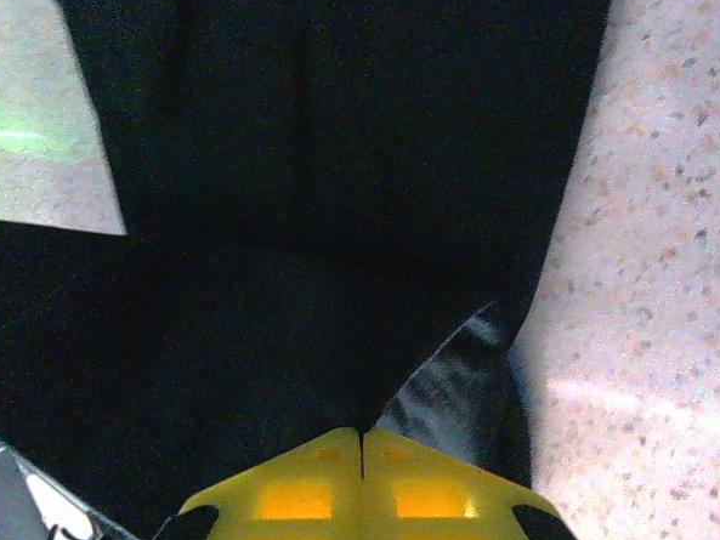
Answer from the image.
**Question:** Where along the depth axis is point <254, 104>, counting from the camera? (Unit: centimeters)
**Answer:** 19.2 cm

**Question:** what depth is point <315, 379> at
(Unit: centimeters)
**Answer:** 13.7 cm

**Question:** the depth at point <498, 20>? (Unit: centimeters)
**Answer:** 13.4 cm

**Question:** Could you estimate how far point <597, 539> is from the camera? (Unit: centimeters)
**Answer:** 17.6 cm

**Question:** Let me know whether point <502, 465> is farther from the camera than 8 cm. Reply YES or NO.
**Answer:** YES

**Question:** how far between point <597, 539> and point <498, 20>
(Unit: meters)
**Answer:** 0.184 m

